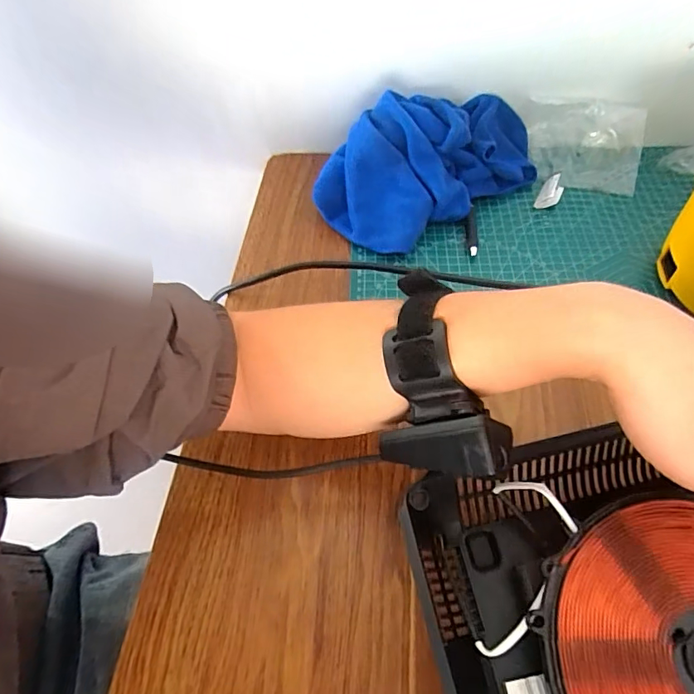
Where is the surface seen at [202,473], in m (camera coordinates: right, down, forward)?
(-0.103, 0.092, 0.352)

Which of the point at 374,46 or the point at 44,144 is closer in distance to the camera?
the point at 374,46

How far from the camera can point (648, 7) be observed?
35.7 centimetres

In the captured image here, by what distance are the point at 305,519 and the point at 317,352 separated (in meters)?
0.131

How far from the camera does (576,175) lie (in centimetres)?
49.2

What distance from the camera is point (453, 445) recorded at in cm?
23.8

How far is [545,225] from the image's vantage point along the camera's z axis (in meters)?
0.467

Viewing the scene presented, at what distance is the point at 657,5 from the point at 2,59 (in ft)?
2.138

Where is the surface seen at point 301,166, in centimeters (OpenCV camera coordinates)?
(-4.9, -20.6, 54.1)

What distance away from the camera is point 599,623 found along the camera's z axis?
0.749ft

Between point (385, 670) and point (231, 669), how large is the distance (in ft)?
0.300

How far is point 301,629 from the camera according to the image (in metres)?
0.293

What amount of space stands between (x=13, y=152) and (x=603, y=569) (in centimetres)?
79.1

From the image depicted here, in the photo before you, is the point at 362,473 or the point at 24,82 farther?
the point at 24,82

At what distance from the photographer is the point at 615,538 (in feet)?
0.799

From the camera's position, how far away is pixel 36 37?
525 millimetres

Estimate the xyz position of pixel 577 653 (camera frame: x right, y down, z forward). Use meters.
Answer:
(0.115, 0.152, 0.224)

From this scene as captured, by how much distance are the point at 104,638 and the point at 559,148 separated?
0.643 metres

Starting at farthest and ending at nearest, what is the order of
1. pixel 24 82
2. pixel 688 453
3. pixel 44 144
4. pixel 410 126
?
pixel 44 144 → pixel 24 82 → pixel 410 126 → pixel 688 453

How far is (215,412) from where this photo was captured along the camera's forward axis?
300 mm

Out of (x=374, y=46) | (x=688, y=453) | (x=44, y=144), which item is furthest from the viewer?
(x=44, y=144)

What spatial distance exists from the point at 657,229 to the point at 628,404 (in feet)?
1.164

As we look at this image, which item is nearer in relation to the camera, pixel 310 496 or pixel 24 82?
pixel 310 496
